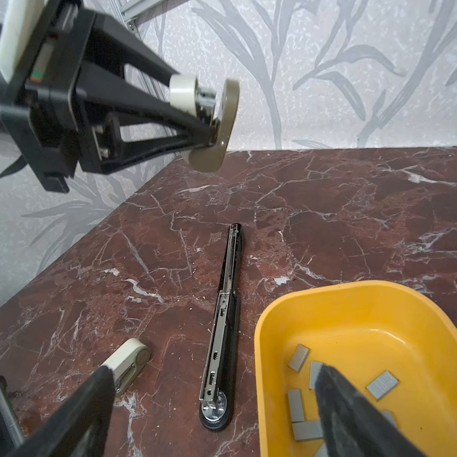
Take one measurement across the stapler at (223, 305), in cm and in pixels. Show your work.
Real span ≈ 27.9 cm
Opposite edges: (214, 431), (230, 224)
Apparent span = √((230 − 214)² + (431 − 224)²) = 208 px
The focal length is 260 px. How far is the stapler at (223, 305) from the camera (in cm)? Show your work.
Distance = focal length × real span ÷ apparent span = 260 × 27.9 ÷ 208 = 34.9 cm
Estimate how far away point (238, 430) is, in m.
0.263
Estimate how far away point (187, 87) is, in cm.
15.4
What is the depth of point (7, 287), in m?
0.635
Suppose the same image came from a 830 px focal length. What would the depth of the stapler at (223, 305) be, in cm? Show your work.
Distance = focal length × real span ÷ apparent span = 830 × 27.9 ÷ 208 = 111.3 cm
